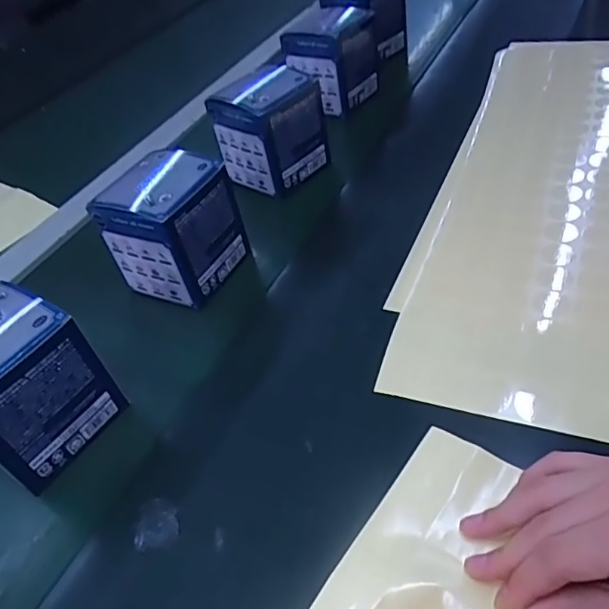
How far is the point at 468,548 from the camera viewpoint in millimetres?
277

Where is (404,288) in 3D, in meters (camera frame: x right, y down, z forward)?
(0.161, -0.026, 0.880)

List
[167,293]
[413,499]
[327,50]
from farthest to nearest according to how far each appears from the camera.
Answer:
[327,50] → [167,293] → [413,499]

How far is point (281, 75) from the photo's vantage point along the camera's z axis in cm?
51.8

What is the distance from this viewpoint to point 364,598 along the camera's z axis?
0.26 m

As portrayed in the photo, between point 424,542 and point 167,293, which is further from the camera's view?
point 167,293

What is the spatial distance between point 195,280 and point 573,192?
0.68 meters

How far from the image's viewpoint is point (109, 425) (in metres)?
0.38

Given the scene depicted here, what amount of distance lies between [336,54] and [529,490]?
0.49 metres

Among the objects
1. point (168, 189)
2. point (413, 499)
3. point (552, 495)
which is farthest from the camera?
point (168, 189)

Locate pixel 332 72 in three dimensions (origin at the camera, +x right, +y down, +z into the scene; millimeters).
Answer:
(31, -260, 606)

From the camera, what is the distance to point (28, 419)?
322mm

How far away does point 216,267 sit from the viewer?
44.8 centimetres

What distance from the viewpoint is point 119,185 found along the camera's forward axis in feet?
1.38

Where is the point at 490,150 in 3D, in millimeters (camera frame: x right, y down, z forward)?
(310, -258, 907)

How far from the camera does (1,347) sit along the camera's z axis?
12.29 inches

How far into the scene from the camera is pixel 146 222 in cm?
39.3

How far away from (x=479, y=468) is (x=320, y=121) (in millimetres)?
367

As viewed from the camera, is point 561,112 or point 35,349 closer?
point 35,349

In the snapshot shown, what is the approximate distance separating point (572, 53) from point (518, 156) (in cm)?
23.0

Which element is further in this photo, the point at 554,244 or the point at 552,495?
the point at 554,244

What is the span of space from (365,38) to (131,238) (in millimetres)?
367

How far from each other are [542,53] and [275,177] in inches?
16.78
